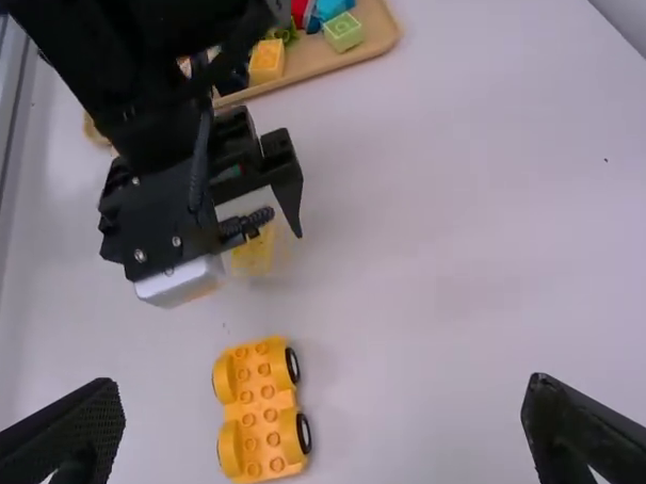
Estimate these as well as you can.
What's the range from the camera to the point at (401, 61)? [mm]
I'd say 452 millimeters.

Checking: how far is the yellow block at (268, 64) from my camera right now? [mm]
Estimated at 452 millimeters.

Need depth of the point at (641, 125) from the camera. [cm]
About 36.6 centimeters from the camera.

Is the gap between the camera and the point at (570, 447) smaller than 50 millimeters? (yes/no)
No

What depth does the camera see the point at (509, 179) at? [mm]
Around 363 millimeters.

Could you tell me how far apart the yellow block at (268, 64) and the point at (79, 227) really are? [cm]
Looks like 26.4 centimeters.

